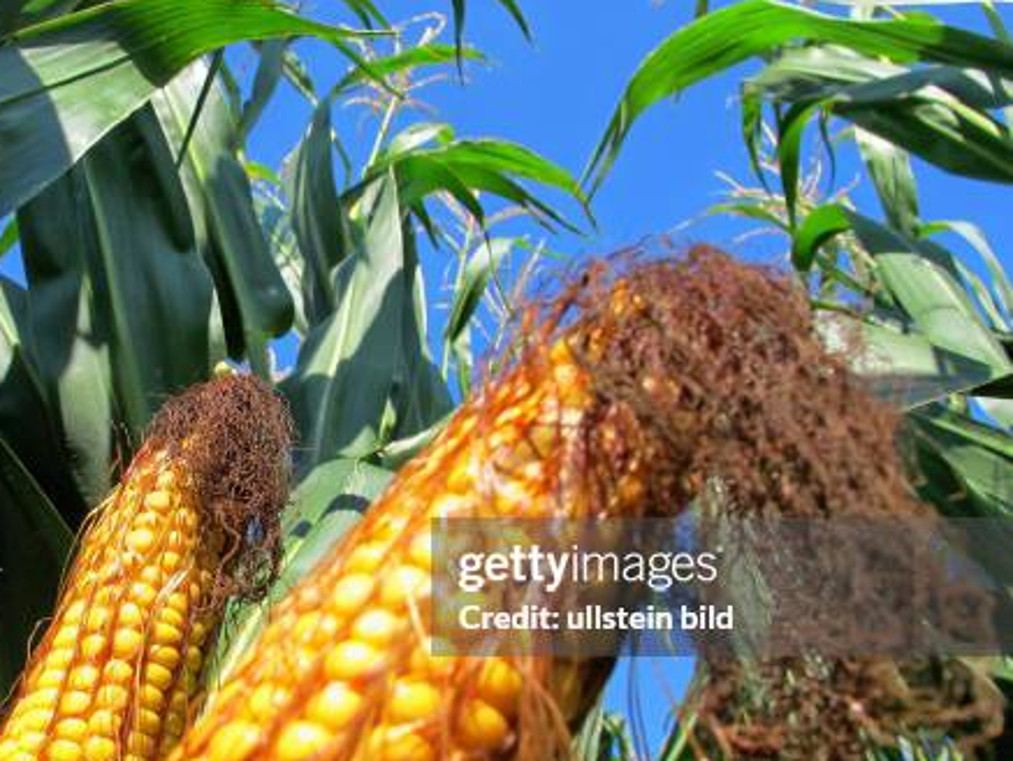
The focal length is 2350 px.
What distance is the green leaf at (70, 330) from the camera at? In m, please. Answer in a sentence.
The distance from the camera to the green leaf at (70, 330) is 1.127 m.
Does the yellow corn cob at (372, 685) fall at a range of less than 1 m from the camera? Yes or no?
yes
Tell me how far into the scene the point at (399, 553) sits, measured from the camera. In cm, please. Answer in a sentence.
The camera sees the point at (399, 553) at a depth of 50.9 cm.
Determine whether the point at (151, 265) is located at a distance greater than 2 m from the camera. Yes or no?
no
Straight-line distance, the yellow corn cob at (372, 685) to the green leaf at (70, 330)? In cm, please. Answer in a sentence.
The estimated distance from the green leaf at (70, 330) to the yellow corn cob at (372, 685) is 65.5 cm.
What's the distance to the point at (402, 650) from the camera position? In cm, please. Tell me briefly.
The depth of the point at (402, 650) is 49.2 cm.
